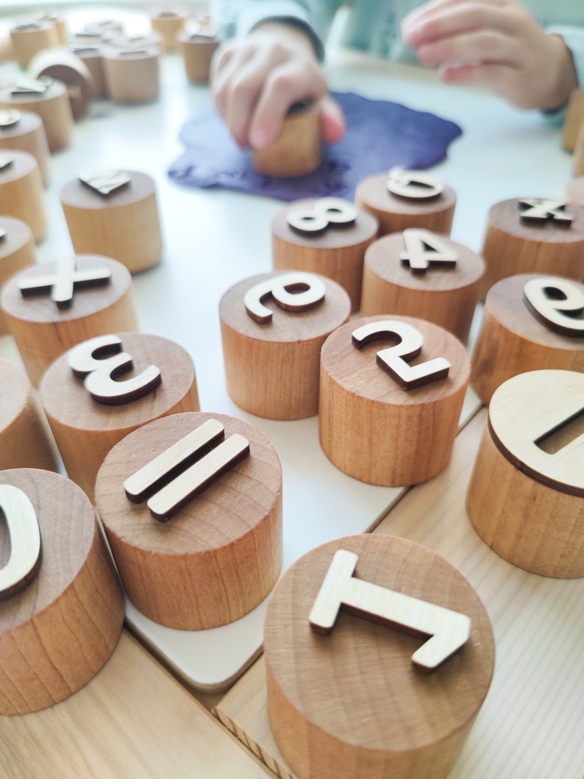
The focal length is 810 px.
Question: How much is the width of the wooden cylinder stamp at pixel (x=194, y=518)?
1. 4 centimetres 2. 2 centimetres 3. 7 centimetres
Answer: 1. 4 centimetres

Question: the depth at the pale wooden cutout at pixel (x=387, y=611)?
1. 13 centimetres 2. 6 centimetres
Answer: 1. 13 centimetres

